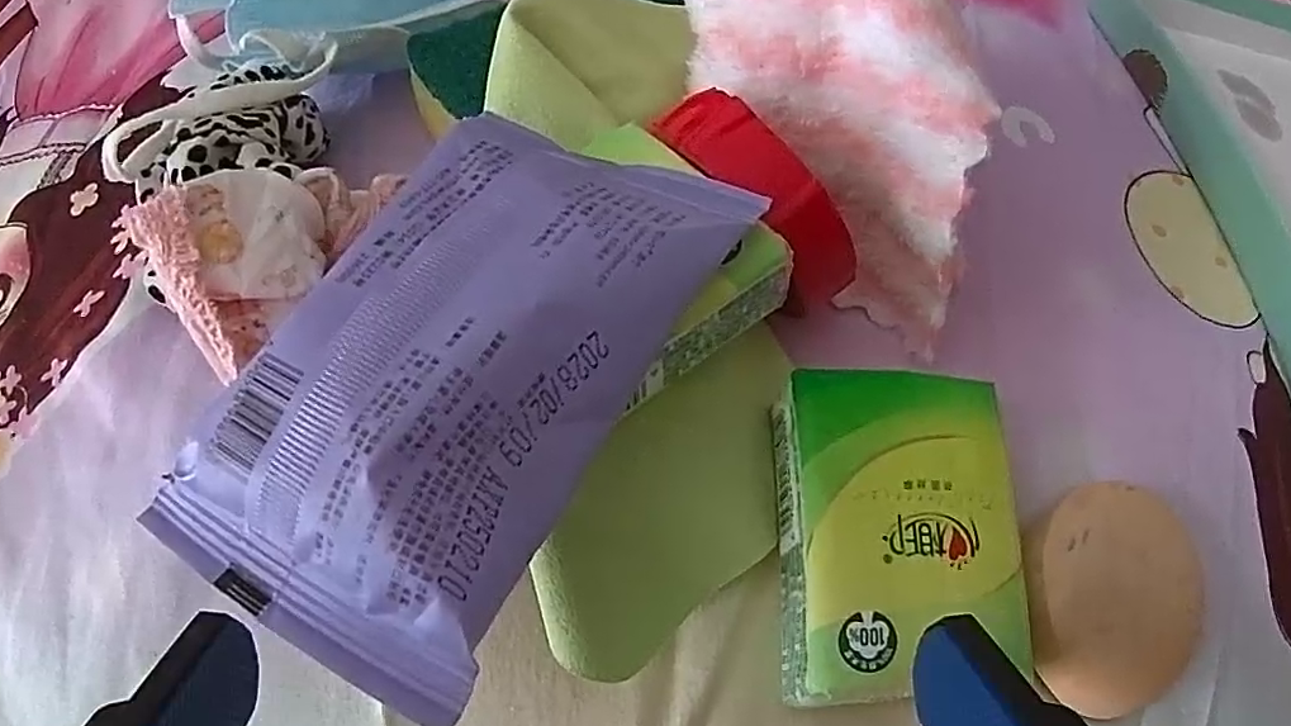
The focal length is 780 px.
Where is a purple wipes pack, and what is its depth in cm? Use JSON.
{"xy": [446, 403], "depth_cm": 10.7}
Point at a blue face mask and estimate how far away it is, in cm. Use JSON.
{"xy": [307, 4], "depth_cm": 20.1}
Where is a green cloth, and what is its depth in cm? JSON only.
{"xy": [649, 530], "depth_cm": 14.5}
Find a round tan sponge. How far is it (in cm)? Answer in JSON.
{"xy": [1111, 599], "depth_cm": 12.9}
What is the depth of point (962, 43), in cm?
13.6
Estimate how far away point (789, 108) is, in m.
0.161
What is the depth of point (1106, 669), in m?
0.125
